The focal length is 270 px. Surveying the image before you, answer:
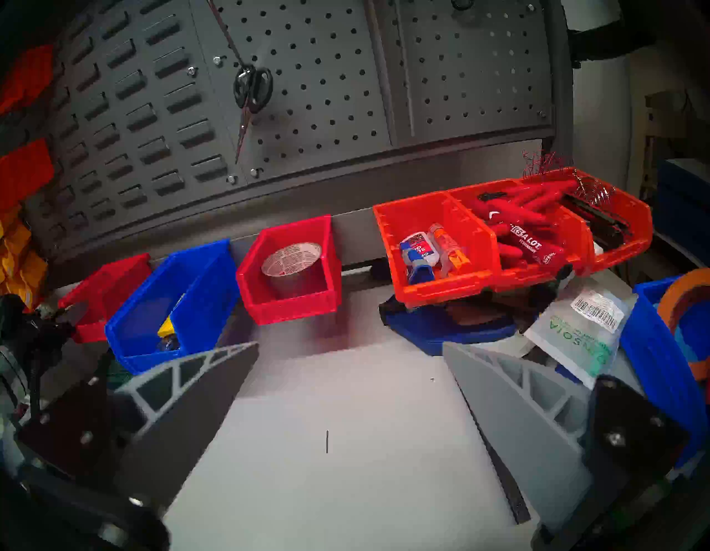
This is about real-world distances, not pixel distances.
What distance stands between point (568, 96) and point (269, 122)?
1.390 feet

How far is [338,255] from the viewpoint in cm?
41.5

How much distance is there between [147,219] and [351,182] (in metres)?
0.355

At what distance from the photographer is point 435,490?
0.687ft

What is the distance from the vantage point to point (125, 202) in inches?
15.16

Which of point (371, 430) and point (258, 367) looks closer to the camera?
point (371, 430)

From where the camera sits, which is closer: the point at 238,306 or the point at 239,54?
the point at 239,54

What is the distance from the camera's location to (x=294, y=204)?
1.660ft

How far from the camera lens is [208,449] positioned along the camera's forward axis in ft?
0.934

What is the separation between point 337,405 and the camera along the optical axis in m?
0.306

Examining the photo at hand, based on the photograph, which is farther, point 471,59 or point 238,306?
point 238,306

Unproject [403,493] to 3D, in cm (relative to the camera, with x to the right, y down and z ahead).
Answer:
(4.7, 19.5, 21.4)

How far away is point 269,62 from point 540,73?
14.40 inches

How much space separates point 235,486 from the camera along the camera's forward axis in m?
0.244

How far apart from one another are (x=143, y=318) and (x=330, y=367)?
252mm

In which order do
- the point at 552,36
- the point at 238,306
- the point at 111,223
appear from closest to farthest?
the point at 552,36 → the point at 111,223 → the point at 238,306

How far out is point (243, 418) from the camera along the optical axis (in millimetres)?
316

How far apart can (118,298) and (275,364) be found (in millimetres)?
248

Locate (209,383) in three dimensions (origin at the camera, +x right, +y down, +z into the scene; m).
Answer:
(-0.042, 0.033, 0.076)

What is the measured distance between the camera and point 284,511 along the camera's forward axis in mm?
217

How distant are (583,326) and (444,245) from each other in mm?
182

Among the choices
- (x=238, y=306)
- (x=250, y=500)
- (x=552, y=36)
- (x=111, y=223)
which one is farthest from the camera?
(x=238, y=306)

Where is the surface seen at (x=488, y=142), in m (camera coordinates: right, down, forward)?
(0.198, -0.186, 0.361)
